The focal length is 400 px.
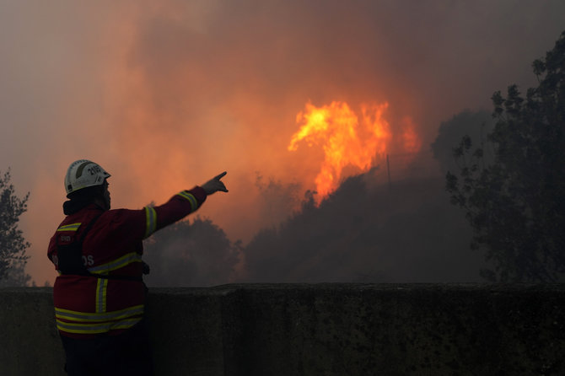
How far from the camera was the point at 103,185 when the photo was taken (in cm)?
271

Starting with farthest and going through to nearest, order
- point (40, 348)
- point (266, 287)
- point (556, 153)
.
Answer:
point (556, 153) → point (40, 348) → point (266, 287)

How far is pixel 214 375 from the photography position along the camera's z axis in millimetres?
2605

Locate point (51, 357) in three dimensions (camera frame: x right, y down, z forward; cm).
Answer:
(-185, 136, 320)

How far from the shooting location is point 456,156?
92.8ft

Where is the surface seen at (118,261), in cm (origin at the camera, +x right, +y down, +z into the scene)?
(-96, 43, 233)

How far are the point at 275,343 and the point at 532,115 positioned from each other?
2747cm

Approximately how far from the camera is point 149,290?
3.04 m

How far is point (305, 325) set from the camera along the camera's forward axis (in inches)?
99.8

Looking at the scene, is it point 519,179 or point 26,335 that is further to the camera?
point 519,179

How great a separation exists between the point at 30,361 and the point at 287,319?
2.30 metres

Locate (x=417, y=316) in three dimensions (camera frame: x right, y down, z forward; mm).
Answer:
(768, 734, 2275)

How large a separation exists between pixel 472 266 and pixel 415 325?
82062mm

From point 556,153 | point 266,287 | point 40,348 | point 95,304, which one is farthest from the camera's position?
point 556,153

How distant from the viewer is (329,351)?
248cm

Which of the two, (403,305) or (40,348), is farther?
(40,348)

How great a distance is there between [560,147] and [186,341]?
84.5ft

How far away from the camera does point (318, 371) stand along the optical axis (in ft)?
8.23

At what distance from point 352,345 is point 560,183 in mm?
23999

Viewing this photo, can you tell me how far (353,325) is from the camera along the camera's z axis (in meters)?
2.41

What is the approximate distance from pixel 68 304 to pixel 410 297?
6.55ft

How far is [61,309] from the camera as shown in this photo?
238 centimetres
